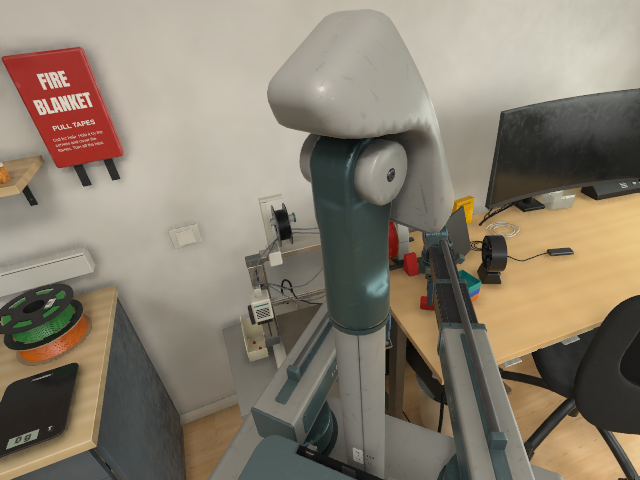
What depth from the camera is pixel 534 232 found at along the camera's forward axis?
156.8cm

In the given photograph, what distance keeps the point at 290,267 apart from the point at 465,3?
1169mm

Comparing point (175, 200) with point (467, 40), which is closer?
point (175, 200)

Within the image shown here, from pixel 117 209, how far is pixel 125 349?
18.65 inches

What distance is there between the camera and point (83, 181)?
1.095m

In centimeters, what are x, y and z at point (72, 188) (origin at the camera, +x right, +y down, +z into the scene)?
(-75.2, -15.7, 111.3)

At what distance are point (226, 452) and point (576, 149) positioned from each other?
1589 mm

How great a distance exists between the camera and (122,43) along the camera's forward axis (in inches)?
38.85

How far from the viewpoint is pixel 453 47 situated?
4.394ft

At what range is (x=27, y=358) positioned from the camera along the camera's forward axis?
3.354ft

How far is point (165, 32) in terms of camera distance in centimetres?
100.9

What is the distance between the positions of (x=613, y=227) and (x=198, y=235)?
5.557 ft

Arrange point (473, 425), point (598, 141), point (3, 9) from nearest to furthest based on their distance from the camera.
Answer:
1. point (473, 425)
2. point (3, 9)
3. point (598, 141)

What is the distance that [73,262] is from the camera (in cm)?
117.2

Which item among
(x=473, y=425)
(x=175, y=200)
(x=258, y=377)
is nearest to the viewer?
(x=473, y=425)

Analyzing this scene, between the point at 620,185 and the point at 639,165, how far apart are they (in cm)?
29.7

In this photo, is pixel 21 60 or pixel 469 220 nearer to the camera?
pixel 21 60

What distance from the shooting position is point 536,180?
1.464 metres

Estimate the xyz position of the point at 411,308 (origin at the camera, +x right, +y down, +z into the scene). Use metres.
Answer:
(0.315, 0.236, 1.259)

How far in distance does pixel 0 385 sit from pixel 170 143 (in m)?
0.805

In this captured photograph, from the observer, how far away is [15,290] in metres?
1.149

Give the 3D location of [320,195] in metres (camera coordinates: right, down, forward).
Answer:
(0.000, -0.033, 0.274)
